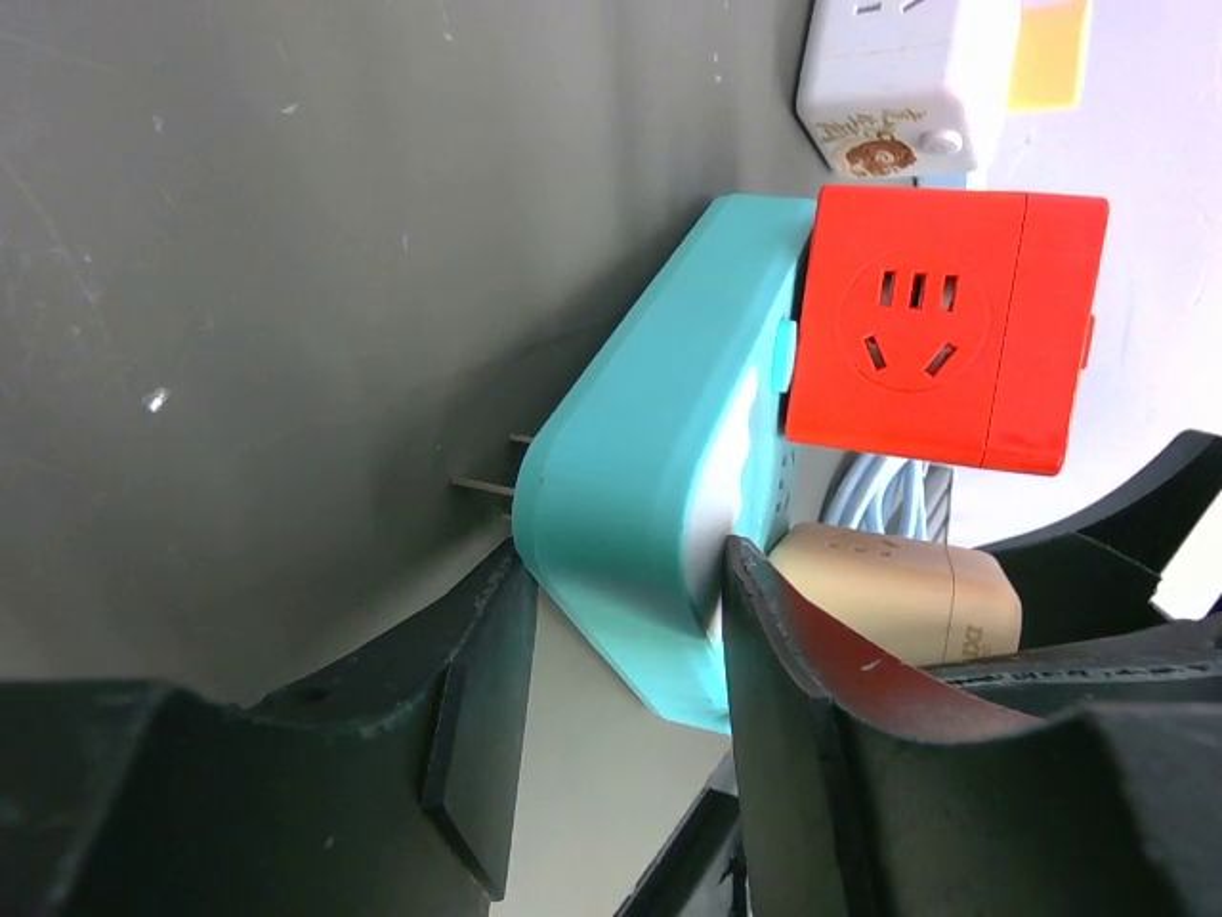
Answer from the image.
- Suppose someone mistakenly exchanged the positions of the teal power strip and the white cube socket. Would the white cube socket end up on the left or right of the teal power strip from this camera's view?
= left
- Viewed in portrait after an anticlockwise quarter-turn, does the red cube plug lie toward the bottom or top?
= top
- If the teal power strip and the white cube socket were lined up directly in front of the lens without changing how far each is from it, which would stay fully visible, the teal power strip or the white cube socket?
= the teal power strip
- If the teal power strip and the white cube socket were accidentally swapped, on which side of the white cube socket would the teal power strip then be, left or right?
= right
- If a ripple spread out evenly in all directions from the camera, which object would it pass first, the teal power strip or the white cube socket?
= the teal power strip
